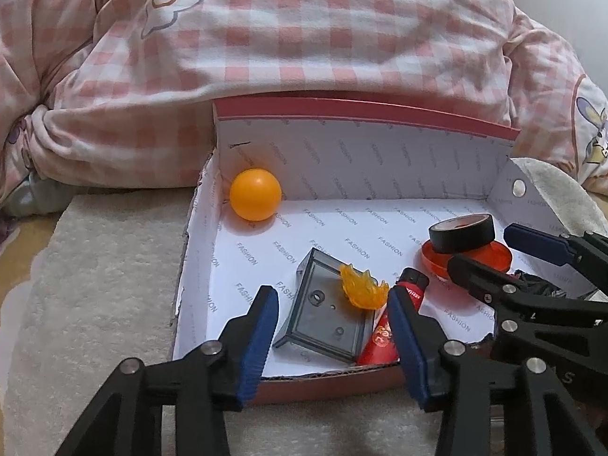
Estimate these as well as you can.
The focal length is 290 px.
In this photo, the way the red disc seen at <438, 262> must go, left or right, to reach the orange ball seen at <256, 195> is left.
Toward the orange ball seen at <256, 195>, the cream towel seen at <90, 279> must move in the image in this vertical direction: up.
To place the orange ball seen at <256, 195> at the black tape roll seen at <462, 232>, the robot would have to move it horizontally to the right in the image.
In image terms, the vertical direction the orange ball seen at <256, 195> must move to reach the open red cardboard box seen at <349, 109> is up.
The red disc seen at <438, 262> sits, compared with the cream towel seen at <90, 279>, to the right in the photo.
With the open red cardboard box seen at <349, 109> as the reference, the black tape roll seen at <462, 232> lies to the right in the picture.
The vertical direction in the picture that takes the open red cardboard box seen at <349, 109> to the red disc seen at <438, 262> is down.
